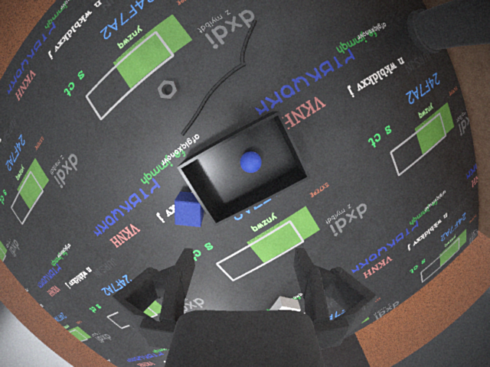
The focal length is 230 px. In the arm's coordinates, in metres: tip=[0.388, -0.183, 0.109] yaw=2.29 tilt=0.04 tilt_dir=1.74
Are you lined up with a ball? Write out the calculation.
Ball: at (250, 162)
Where the gripper would land: (239, 174)
Error right in the image ≈ 0.015 m
Error up in the image ≈ 0.026 m
Image right, in the arm's axes = (cos(yaw), sin(yaw)) = (cos(2.29), sin(2.29)) = (-0.659, 0.752)
Image up, in the arm's axes = (-sin(yaw), cos(yaw)) = (-0.752, -0.659)
Move = error right × image right + error up × image up = 0.015 × (-0.659, 0.752) + 0.026 × (-0.752, -0.659) = (-0.029, -0.006) m
Goal = tip + move = (0.388, -0.183) + (-0.029, -0.006) = (0.359, -0.189) m
Length of the move = √((-0.029)² + (-0.006)²) = 0.030 m
Lined up (within 0.02 m)? 0.030 ≥ 0.02, so no
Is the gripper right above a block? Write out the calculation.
Block: at (187, 210)
Where the gripper would land: (239, 174)
Error right in the image ≈ -0.076 m
Error up in the image ≈ -0.043 m
Image right, in the arm's axes = (cos(yaw), sin(yaw)) = (cos(2.29), sin(2.29)) = (-0.659, 0.752)
Image up, in the arm's axes = (-sin(yaw), cos(yaw)) = (-0.752, -0.659)
Move = error right × image right + error up × image up = -0.076 × (-0.659, 0.752) + (-0.043) × (-0.752, -0.659) = (0.082, -0.029) m
Goal = tip + move = (0.388, -0.183) + (0.082, -0.029) = (0.470, -0.212) m
Length of the move = √(0.082² + (-0.029)²) = 0.087 m
Lined up (within 0.02 m)? 0.087 ≥ 0.02, so no
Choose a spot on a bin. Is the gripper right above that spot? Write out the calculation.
Bin: at (236, 185)
Where the gripper would land: (239, 174)
Error right in the image ≈ -0.005 m
Error up in the image ≈ -0.018 m
Image right, in the arm's axes = (cos(yaw), sin(yaw)) = (cos(2.29), sin(2.29)) = (-0.659, 0.752)
Image up, in the arm's axes = (-sin(yaw), cos(yaw)) = (-0.752, -0.659)
Move = error right × image right + error up × image up = -0.005 × (-0.659, 0.752) + (-0.018) × (-0.752, -0.659) = (0.017, 0.008) m
Goal = tip + move = (0.388, -0.183) + (0.017, 0.008) = (0.405, -0.175) m
Length of the move = √(0.017² + 0.008²) = 0.019 m
Lined up (within 0.02 m)? 0.019 < 0.02, so yes
